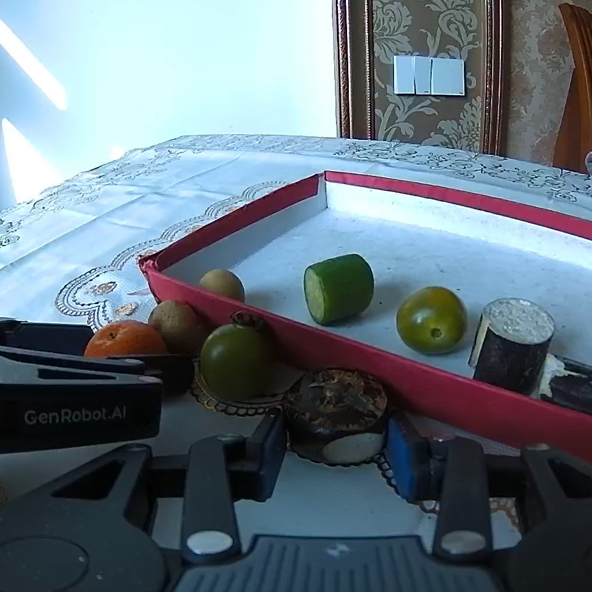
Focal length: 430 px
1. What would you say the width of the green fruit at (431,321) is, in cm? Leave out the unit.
3
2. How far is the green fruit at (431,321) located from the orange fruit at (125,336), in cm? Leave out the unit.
14
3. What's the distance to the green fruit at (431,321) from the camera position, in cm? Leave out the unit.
19
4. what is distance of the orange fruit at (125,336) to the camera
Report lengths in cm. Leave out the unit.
18
